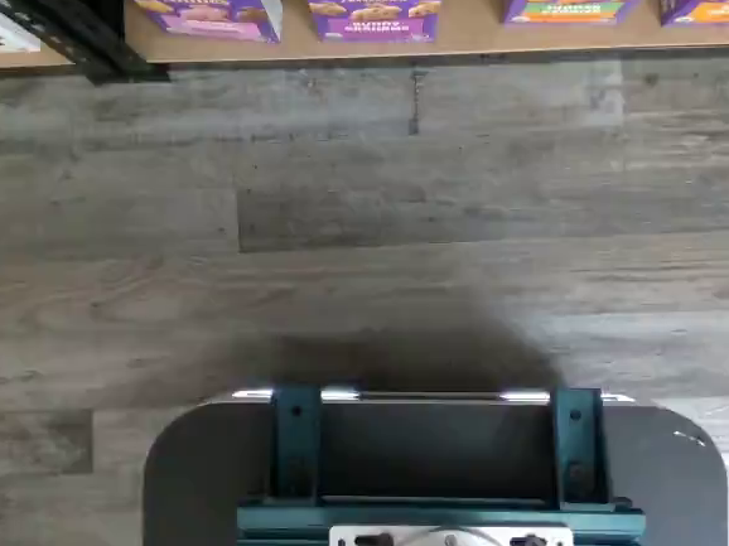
From the viewpoint of this photo, the spot at (180,482) is 66.2 cm away.
Judging by eye, the spot at (497,473) is 64.7 cm from the camera.
The distance from the camera to the spot at (39,32) is 81.8 cm.
The range from the camera to the spot at (627,72) is 98.5 cm.
Along the camera's viewing axis, the spot at (725,522) is 65.7 cm out.
The distance between the camera and the spot at (420,372) comes out to 98.4 cm.
